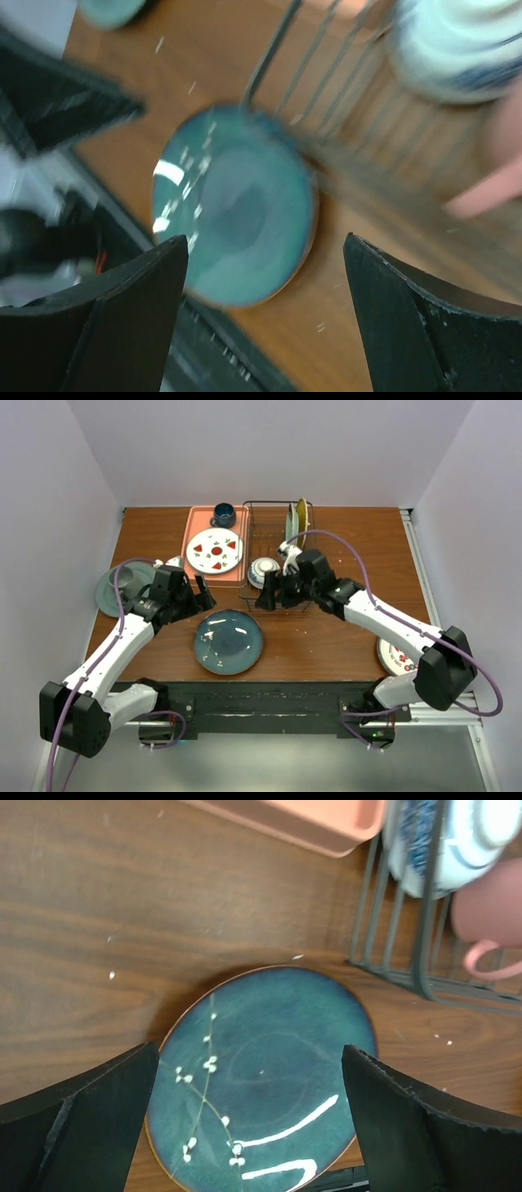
How far must you still advance to be level with the pink mug at (489, 915)?

Roughly 0.163 m.

do i go right to grab the pink mug at (489, 915)? Reply YES or NO.

YES.

